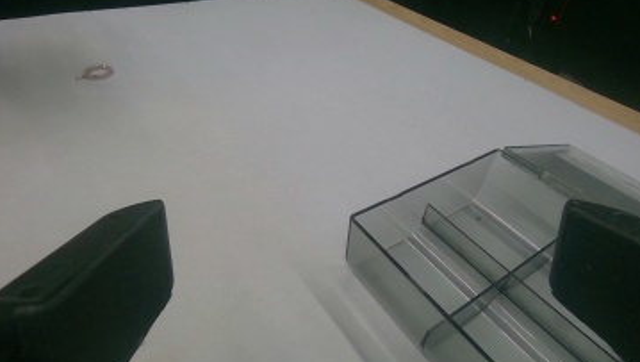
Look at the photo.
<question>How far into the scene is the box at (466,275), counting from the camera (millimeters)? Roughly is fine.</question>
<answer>224 mm</answer>
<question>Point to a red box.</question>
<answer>no red box visible</answer>
